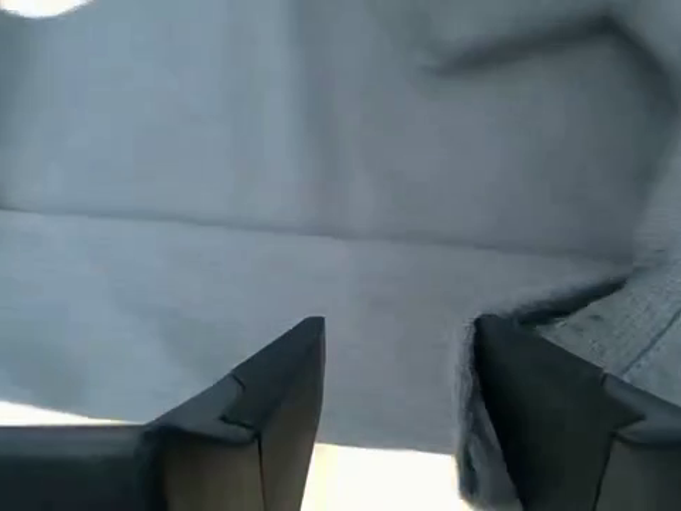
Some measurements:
Question: depth of pixel 214,408
Answer: around 0.063 m

Question: i need the depth for pixel 566,487
Answer: around 0.067 m

Question: How far back from the lens is pixel 554,359?
Answer: around 0.078 m

